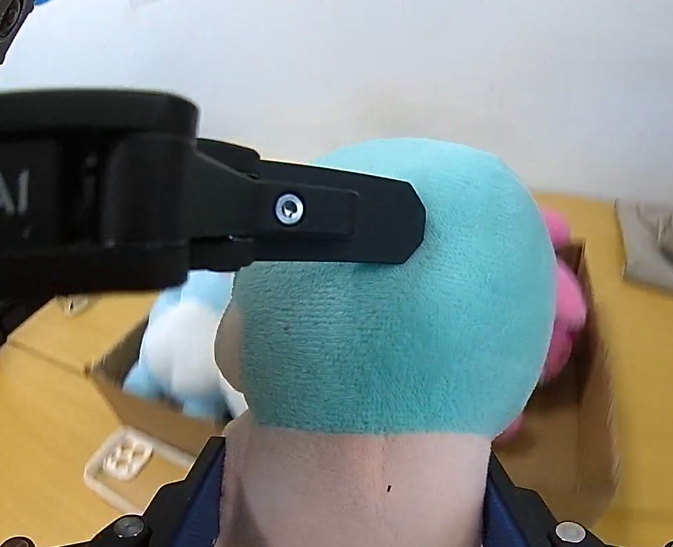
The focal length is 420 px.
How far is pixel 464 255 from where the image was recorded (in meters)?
0.088

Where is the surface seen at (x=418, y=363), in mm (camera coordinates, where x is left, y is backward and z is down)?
(-17, -83, 18)

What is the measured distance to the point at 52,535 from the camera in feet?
0.853

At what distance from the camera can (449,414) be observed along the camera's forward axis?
0.274 ft

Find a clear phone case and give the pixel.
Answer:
[124, 464]

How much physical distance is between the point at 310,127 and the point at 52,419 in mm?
878

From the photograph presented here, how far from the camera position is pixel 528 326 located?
0.092 m

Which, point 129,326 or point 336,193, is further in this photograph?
point 129,326

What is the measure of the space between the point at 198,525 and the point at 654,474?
36.4 centimetres

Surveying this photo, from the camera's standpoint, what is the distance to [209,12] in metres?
0.952

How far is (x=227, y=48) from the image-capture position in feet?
3.259

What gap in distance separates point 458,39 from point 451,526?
94.3cm

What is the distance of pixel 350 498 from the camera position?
0.257 ft

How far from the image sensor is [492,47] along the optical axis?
76.6 cm

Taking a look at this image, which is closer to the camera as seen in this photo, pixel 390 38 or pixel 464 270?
pixel 464 270

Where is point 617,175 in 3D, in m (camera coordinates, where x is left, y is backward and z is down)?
(-0.626, -0.775, -0.246)

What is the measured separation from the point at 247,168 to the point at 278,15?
1056 mm

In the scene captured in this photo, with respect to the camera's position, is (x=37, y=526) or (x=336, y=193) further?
(x=37, y=526)
